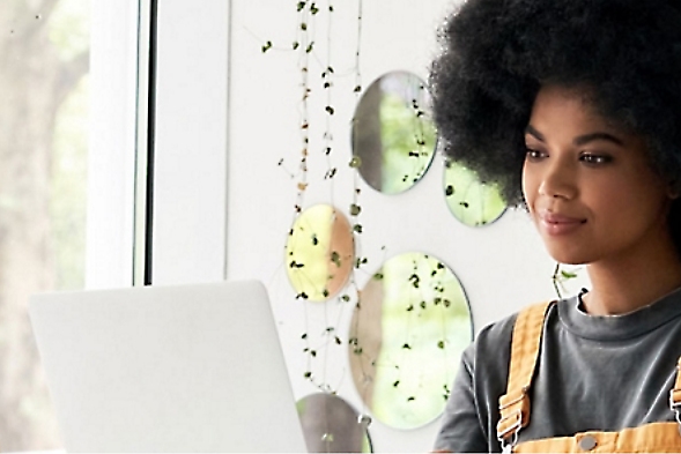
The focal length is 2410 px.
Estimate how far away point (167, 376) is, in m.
2.49
